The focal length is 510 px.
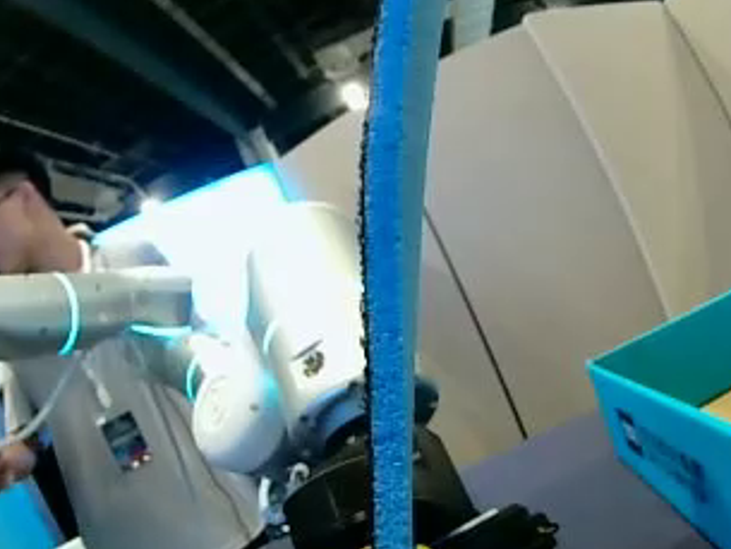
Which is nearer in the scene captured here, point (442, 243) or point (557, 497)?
point (557, 497)

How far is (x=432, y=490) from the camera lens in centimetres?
22.1

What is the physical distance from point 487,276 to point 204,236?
1072mm

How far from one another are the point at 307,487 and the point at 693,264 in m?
1.87

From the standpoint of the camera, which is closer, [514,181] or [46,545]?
[514,181]

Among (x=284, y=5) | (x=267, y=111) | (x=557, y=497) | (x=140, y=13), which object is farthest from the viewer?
(x=267, y=111)

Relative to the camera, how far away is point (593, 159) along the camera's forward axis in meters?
1.65

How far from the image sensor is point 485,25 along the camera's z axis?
5562mm

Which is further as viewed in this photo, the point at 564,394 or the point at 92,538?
the point at 564,394

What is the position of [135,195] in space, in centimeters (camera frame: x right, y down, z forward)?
(-278.3, -104.8, 567.8)

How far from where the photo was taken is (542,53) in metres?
1.67

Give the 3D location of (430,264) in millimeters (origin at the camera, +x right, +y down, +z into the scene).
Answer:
(244, -38, 1914)

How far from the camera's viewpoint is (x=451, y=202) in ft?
6.12

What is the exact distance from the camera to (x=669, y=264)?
1.60 metres

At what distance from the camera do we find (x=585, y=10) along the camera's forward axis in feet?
5.54

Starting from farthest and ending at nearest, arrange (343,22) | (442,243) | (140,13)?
(343,22), (140,13), (442,243)

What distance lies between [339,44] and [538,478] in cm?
616.3

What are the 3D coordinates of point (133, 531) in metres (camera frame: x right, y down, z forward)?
(-0.440, 0.449, 0.772)

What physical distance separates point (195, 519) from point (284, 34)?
18.746ft

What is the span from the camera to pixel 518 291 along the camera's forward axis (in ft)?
5.87

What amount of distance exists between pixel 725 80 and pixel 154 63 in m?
4.88

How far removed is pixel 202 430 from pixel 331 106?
5.99 meters

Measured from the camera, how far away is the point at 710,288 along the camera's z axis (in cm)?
159.9
